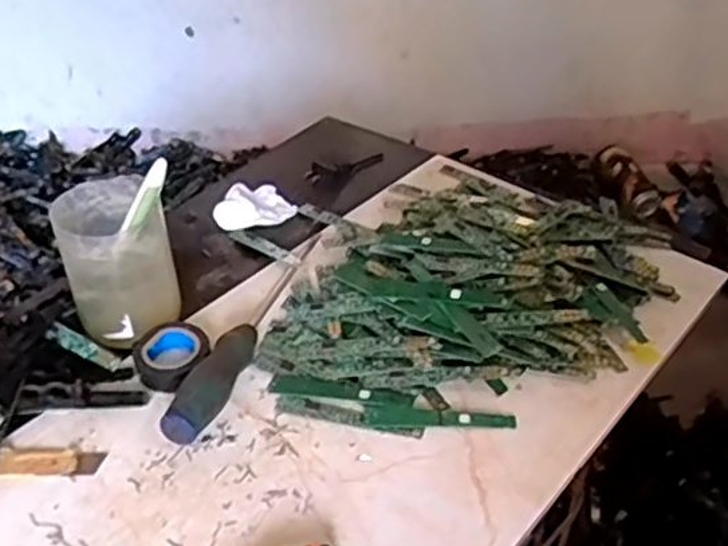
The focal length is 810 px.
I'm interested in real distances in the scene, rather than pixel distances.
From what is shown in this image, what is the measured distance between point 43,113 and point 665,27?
1.00m

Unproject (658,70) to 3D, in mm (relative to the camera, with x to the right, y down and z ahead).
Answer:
(459, -315, 1271)

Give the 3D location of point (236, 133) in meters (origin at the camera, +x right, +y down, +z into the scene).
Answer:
(-0.219, -0.239, 1.423)

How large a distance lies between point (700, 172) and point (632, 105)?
6.05 inches

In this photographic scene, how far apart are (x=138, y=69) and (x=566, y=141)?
718 mm

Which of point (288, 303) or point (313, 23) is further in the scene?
point (313, 23)

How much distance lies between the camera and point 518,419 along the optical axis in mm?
532

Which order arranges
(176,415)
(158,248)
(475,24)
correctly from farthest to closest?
(475,24)
(158,248)
(176,415)

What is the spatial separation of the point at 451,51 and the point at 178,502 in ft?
3.29

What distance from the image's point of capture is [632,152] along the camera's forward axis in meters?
1.34

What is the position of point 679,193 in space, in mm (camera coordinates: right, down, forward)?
(497, -124, 1276)

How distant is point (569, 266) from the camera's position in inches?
23.78

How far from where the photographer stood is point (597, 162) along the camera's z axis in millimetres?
1354

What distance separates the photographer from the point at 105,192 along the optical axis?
585 mm

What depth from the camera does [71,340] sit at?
0.58m

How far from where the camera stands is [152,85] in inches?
54.18

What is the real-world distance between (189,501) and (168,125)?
3.409 feet

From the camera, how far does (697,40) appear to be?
1.22 m

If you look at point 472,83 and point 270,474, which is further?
point 472,83

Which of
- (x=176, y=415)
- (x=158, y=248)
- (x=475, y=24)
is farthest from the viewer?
(x=475, y=24)

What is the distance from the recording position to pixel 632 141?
4.351ft

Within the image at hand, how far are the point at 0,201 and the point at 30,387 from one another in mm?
891

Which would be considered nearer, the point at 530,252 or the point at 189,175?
the point at 530,252
